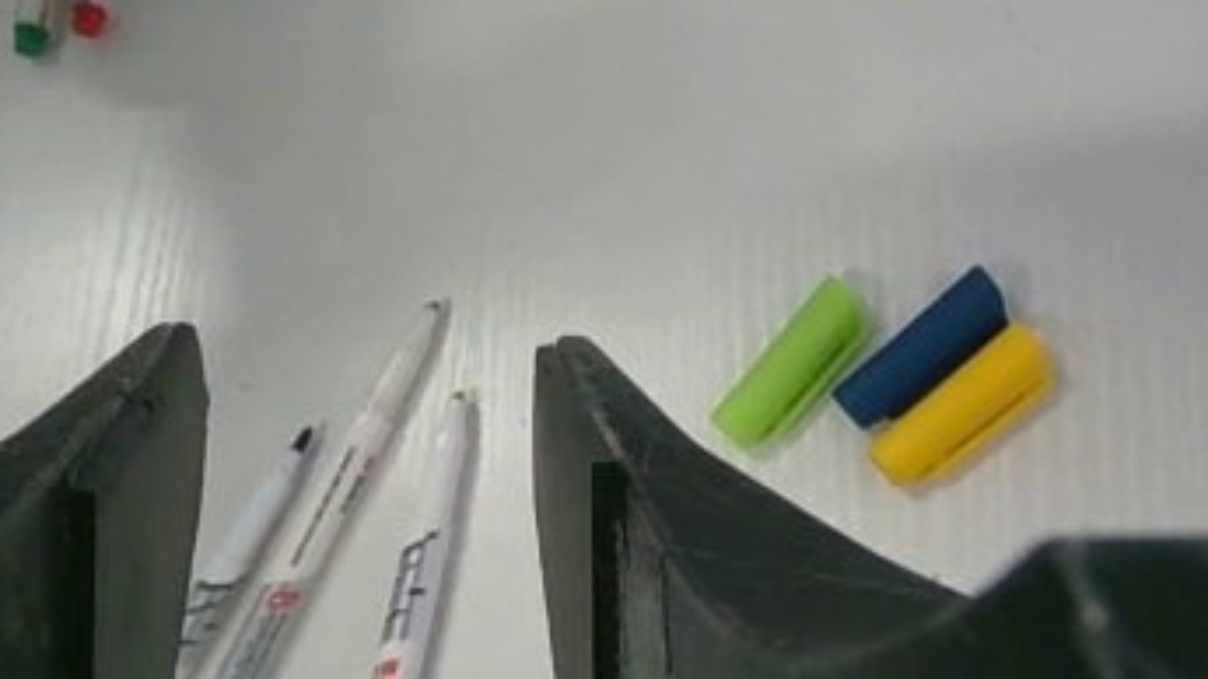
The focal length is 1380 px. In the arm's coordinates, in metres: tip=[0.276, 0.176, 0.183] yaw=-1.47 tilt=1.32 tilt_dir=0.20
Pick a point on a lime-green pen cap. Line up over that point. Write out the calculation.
Lime-green pen cap: at (828, 330)
Going straight down, the gripper lands at: (701, 576)
Error right in the picture ≈ 0.033 m
Error up in the picture ≈ 0.049 m
Picture right, in the arm's axes = (cos(yaw), sin(yaw)) = (cos(-1.47), sin(-1.47)) = (0.101, -0.995)
Picture up, in the arm's axes = (-sin(yaw), cos(yaw)) = (0.995, 0.101)
Move = error right × picture right + error up × picture up = 0.033 × (0.101, -0.995) + 0.049 × (0.995, 0.101) = (0.052, -0.028) m
Target = tip + move = (0.276, 0.176) + (0.052, -0.028) = (0.328, 0.148) m
Length of the move = √(0.052² + (-0.028)²) = 0.059 m
Already lined up (within 0.02 m)? 0.059 ≥ 0.02, so no
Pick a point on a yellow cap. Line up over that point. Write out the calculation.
Yellow cap: at (1006, 379)
Going straight down, the gripper lands at: (701, 576)
Error right in the picture ≈ 0.067 m
Error up in the picture ≈ 0.034 m
Picture right, in the arm's axes = (cos(yaw), sin(yaw)) = (cos(-1.47), sin(-1.47)) = (0.101, -0.995)
Picture up, in the arm's axes = (-sin(yaw), cos(yaw)) = (0.995, 0.101)
Move = error right × picture right + error up × picture up = 0.067 × (0.101, -0.995) + 0.034 × (0.995, 0.101) = (0.041, -0.063) m
Target = tip + move = (0.276, 0.176) + (0.041, -0.063) = (0.317, 0.113) m
Length of the move = √(0.041² + (-0.063)²) = 0.075 m
Already lined up (within 0.02 m)? 0.075 ≥ 0.02, so no
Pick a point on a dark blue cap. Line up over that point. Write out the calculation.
Dark blue cap: at (968, 313)
Going straight down, the gripper lands at: (701, 576)
Error right in the picture ≈ 0.062 m
Error up in the picture ≈ 0.050 m
Picture right, in the arm's axes = (cos(yaw), sin(yaw)) = (cos(-1.47), sin(-1.47)) = (0.101, -0.995)
Picture up, in the arm's axes = (-sin(yaw), cos(yaw)) = (0.995, 0.101)
Move = error right × picture right + error up × picture up = 0.062 × (0.101, -0.995) + 0.050 × (0.995, 0.101) = (0.056, -0.057) m
Target = tip + move = (0.276, 0.176) + (0.056, -0.057) = (0.332, 0.119) m
Length of the move = √(0.056² + (-0.057)²) = 0.080 m
Already lined up (within 0.02 m)? 0.080 ≥ 0.02, so no
